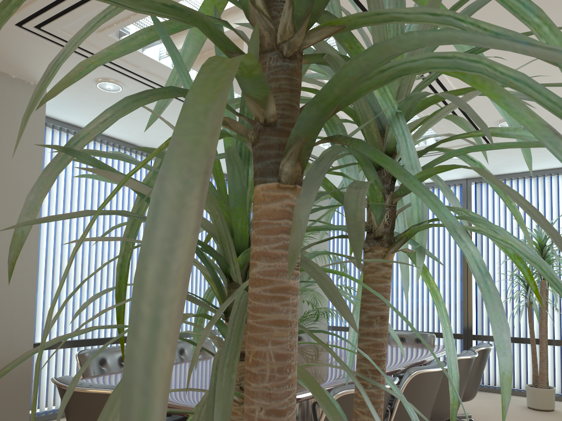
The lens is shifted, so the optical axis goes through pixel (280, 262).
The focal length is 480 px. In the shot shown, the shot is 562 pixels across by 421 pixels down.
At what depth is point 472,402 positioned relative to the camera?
239 inches

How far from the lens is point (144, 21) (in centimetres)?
313

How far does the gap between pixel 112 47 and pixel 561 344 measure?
697 centimetres

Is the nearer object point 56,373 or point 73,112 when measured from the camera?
point 73,112

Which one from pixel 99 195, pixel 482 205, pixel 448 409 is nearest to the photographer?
pixel 448 409

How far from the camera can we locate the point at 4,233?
3.87 metres

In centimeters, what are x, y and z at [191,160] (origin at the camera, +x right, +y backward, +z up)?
(-4, -23, 5)

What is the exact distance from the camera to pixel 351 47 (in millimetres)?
540

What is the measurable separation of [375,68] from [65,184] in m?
5.43

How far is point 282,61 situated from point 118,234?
18.2ft

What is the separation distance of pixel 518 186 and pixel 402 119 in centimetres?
705

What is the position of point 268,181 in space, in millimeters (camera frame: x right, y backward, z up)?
(-12, -439, 73)

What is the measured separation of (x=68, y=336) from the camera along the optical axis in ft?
1.58

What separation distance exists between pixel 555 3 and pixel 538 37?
9.97 feet

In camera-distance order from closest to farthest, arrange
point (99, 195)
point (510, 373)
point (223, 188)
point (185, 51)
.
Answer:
point (510, 373), point (223, 188), point (185, 51), point (99, 195)

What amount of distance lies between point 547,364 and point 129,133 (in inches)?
219

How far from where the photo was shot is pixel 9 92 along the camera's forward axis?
3918 mm

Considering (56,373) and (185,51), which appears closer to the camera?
(185,51)

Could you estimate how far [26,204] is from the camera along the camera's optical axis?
54 centimetres

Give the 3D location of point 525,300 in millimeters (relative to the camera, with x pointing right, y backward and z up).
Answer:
(3043, -6024, -483)

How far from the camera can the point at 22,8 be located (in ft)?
9.82

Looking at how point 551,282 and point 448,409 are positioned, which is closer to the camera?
point 551,282

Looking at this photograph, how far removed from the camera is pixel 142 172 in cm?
595
